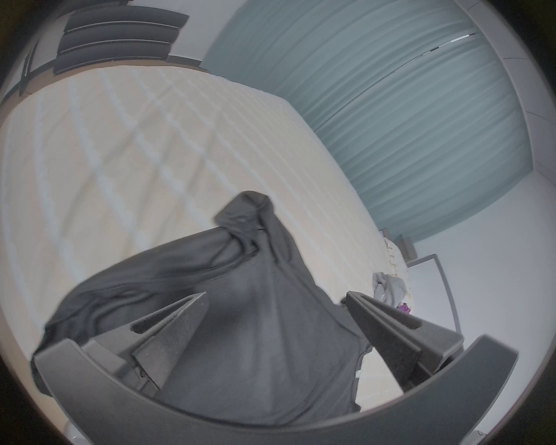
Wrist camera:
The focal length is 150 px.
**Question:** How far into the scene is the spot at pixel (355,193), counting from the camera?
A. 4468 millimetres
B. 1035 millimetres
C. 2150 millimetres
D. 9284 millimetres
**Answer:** B.

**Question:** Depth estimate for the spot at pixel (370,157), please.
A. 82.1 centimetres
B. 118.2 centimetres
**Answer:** B.

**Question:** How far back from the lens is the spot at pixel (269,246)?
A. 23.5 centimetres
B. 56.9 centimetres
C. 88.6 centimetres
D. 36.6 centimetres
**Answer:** A.

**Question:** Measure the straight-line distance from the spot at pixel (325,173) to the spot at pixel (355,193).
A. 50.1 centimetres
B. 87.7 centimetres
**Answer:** A.

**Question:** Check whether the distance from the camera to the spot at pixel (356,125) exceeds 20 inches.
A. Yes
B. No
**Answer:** A.

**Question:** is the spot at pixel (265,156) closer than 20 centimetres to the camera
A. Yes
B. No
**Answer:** B.

